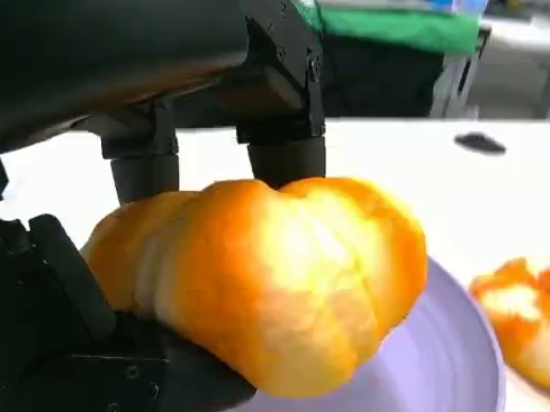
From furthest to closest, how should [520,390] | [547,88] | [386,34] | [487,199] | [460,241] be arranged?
[547,88] > [386,34] > [487,199] > [460,241] > [520,390]

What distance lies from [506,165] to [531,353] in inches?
12.87

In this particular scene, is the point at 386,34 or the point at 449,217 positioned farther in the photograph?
the point at 386,34

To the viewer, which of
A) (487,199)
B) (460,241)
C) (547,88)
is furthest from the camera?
(547,88)

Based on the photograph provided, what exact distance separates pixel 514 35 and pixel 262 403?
41.39 inches

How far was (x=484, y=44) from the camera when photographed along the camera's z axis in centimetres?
86.4

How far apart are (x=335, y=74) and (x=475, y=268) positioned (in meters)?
0.586

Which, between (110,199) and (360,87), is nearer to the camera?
(110,199)

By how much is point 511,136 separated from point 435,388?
18.78 inches

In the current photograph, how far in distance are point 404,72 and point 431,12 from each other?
119mm

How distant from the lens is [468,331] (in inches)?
8.57

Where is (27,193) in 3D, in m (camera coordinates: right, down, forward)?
(-0.193, -0.010, 0.337)

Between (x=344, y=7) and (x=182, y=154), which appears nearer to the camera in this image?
(x=182, y=154)

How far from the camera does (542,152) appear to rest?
54.4 centimetres

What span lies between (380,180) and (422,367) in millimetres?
229

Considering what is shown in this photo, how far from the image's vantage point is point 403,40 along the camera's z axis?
79.9 cm

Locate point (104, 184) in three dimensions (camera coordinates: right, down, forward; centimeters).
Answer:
(-14.3, -1.8, 36.4)

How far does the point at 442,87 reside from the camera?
88.6cm

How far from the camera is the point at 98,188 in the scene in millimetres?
357

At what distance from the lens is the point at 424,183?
1.403 ft

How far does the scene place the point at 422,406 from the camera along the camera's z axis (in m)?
0.200

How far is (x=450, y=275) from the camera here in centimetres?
24.5

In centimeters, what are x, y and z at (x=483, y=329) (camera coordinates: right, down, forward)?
(9.6, 5.7, 21.1)
